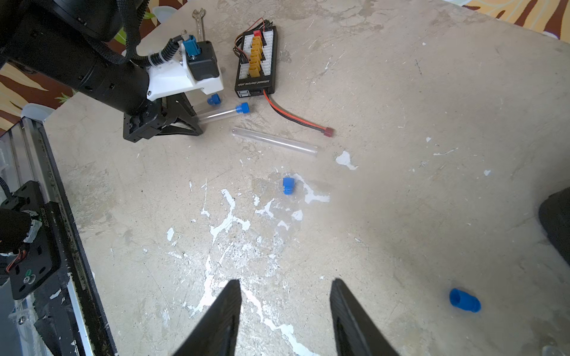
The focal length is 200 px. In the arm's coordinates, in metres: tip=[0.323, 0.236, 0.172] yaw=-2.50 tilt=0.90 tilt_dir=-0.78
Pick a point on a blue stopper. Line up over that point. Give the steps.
Blue stopper: pixel (462, 299)
Going straight down, the gripper lands at: (309, 280)
Error right in the picture ~ 0.148 m
Error up in the picture ~ -0.014 m
Picture right, in the arm's axes = (cos(yaw), sin(yaw)) = (cos(-2.50), sin(-2.50)) = (-0.801, -0.598)
Picture up, in the arm's axes = (-sin(yaw), cos(yaw)) = (0.598, -0.801)
Move = error right * picture right + error up * picture up = 0.148 * (-0.801, -0.598) + (-0.014) * (0.598, -0.801) = (-0.127, -0.077) m
Target = tip + move = (0.323, 0.236) + (-0.127, -0.077) = (0.196, 0.159) m
Distance to move = sqrt((-0.127)**2 + (-0.077)**2) = 0.149 m
Lined up already (within 0.02 m)? 0.149 >= 0.02, so no
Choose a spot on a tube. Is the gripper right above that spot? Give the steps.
Tube: pixel (246, 134)
Going straight down, the gripper lands at: (309, 280)
Error right in the picture ~ -0.090 m
Error up in the picture ~ 0.197 m
Picture right, in the arm's axes = (cos(yaw), sin(yaw)) = (cos(-2.50), sin(-2.50)) = (-0.801, -0.598)
Picture up, in the arm's axes = (-sin(yaw), cos(yaw)) = (0.598, -0.801)
Move = error right * picture right + error up * picture up = -0.090 * (-0.801, -0.598) + 0.197 * (0.598, -0.801) = (0.190, -0.104) m
Target = tip + move = (0.323, 0.236) + (0.190, -0.104) = (0.513, 0.132) m
Distance to move = sqrt(0.190**2 + (-0.104)**2) = 0.217 m
Lined up (within 0.02 m)? 0.217 >= 0.02, so no
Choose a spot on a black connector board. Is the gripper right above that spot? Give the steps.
Black connector board: pixel (250, 85)
Going straight down, the gripper lands at: (309, 280)
Error right in the picture ~ -0.085 m
Error up in the picture ~ 0.279 m
Picture right, in the arm's axes = (cos(yaw), sin(yaw)) = (cos(-2.50), sin(-2.50)) = (-0.801, -0.598)
Picture up, in the arm's axes = (-sin(yaw), cos(yaw)) = (0.598, -0.801)
Move = error right * picture right + error up * picture up = -0.085 * (-0.801, -0.598) + 0.279 * (0.598, -0.801) = (0.235, -0.173) m
Target = tip + move = (0.323, 0.236) + (0.235, -0.173) = (0.558, 0.063) m
Distance to move = sqrt(0.235**2 + (-0.173)**2) = 0.292 m
Lined up (within 0.02 m)? 0.292 >= 0.02, so no
